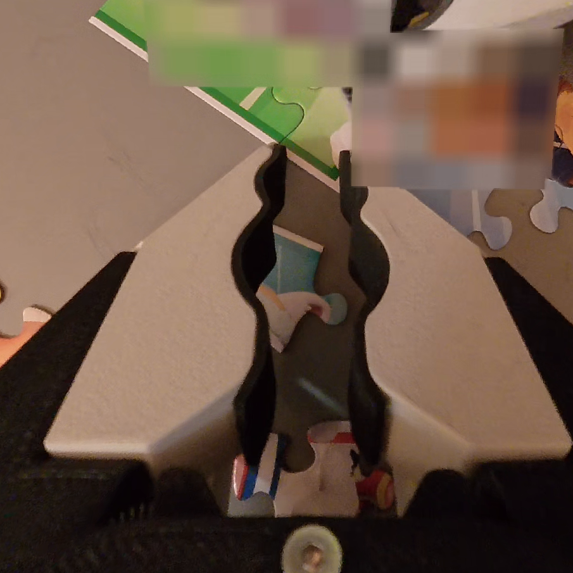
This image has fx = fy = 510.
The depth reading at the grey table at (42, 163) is 14.3 centimetres.
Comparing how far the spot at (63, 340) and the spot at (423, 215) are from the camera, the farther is the spot at (423, 215).
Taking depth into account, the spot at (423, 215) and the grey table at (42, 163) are 10.6 centimetres apart.
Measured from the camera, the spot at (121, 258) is 9.6 centimetres away.
